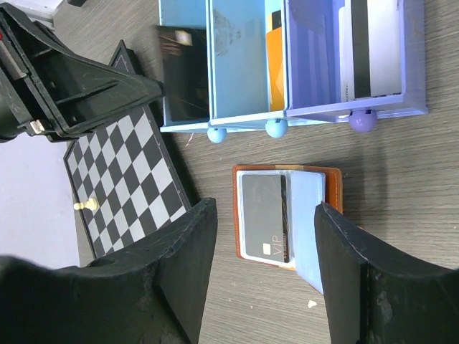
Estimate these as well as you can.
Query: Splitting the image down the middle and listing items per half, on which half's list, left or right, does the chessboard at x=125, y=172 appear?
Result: left
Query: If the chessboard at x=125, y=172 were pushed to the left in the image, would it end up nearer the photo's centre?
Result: no
